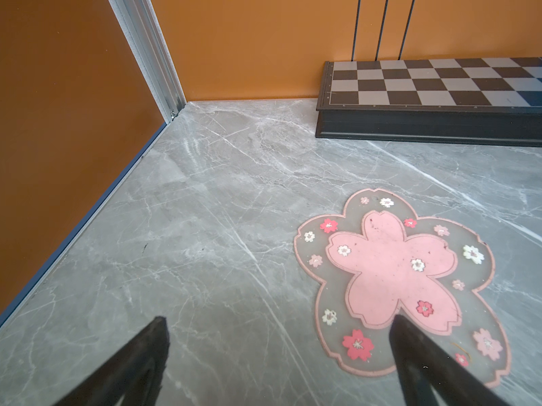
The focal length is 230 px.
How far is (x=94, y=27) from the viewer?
0.318 m

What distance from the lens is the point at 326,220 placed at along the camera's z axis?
0.711 ft

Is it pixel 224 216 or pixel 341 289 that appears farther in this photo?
pixel 224 216

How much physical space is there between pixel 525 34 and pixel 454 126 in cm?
21.2

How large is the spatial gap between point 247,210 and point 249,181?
43 mm

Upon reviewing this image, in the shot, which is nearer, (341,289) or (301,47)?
(341,289)

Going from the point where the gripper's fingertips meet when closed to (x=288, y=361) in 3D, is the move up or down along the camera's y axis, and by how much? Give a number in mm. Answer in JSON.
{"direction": "down", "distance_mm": 47}

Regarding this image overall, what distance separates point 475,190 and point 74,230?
470 millimetres

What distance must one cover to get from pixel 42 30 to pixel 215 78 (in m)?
0.232

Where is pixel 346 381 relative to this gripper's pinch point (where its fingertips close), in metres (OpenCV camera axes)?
(0.044, 0.053, 0.044)

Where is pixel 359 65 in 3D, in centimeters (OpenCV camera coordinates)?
(14.0, -20.4, 35.3)

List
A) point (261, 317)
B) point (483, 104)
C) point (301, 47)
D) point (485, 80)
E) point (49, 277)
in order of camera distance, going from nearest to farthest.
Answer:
point (261, 317) < point (49, 277) < point (483, 104) < point (485, 80) < point (301, 47)

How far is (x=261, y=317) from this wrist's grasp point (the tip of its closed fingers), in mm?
81

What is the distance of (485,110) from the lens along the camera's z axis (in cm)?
23.9

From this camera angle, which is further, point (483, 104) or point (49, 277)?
point (483, 104)

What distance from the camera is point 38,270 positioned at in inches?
10.69

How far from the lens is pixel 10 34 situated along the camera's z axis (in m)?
0.239

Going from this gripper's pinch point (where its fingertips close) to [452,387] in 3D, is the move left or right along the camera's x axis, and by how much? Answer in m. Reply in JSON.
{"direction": "right", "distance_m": 0.047}

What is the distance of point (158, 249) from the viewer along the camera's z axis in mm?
220

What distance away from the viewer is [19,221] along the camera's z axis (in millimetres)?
256

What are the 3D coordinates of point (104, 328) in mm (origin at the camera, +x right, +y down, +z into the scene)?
(-126, 89, 180)

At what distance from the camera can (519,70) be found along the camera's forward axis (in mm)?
286

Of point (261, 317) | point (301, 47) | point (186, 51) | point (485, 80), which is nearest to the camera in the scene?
point (261, 317)

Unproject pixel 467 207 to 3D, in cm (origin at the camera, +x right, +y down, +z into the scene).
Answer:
(18.5, 0.4, 20.7)

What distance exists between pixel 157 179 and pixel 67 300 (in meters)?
0.140

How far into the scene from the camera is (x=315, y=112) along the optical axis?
350 millimetres

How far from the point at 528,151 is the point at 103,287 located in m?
0.450
